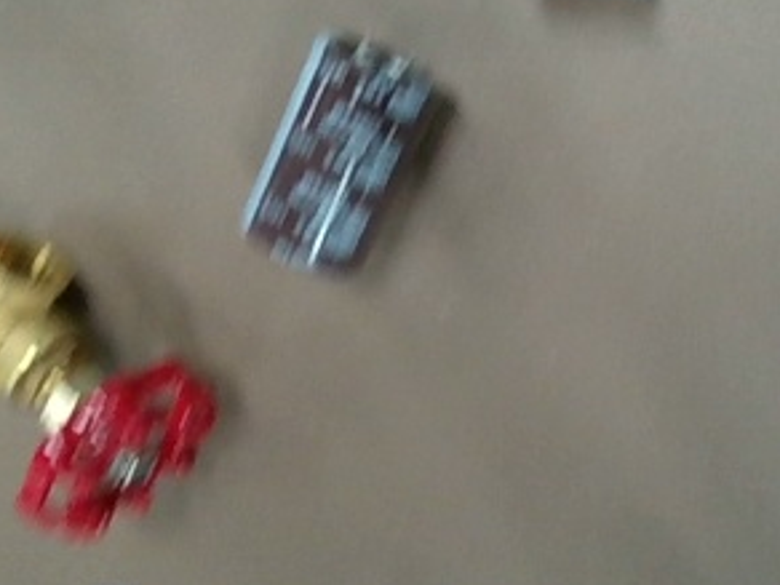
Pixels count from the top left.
[request] Trimming a strip off just one side edge, which side, right or left, would you crop to cut out the dark brown electrolytic capacitor but keep the red handwheel valve?
[reply] right
[request] Is it untrue that the dark brown electrolytic capacitor is not left of the red handwheel valve?
[reply] no
[request] Scanning this photo from top to bottom, which do you reach first, the dark brown electrolytic capacitor or the red handwheel valve?
[reply] the dark brown electrolytic capacitor
